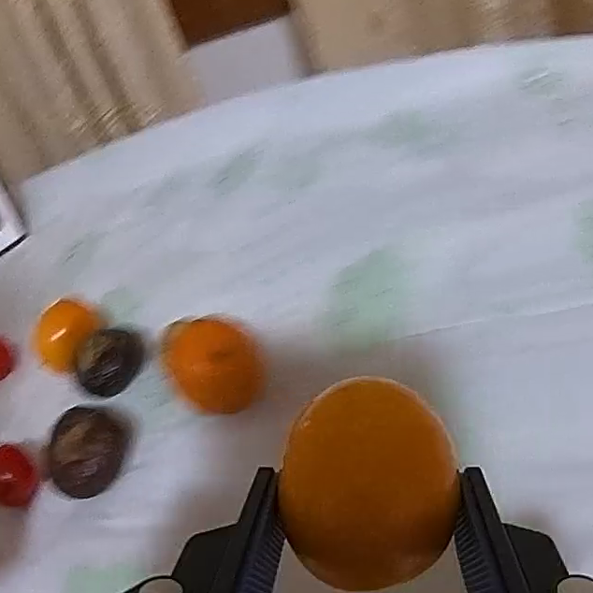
Any idea how wide the round orange near (368, 485) is? -> around 3.5 cm
I need to know which is nearer the camera, the smoother orange fruit near (66, 325) or the round orange near (368, 485). -> the round orange
distance from camera to the dark brown fruit near (87, 447)? -> around 21.2 cm
